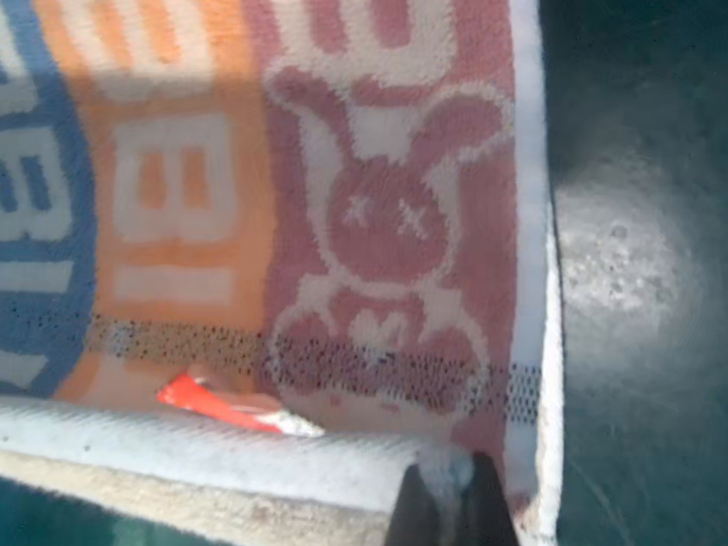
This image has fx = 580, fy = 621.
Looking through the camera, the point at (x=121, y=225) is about 17.7 centimetres away.
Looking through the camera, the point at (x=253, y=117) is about 14.3 centimetres away.
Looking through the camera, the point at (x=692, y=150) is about 11.6 centimetres away.
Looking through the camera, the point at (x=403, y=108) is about 12.5 centimetres away.
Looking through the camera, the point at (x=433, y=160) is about 12.8 centimetres away.
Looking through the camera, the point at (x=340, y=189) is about 14.2 centimetres away.
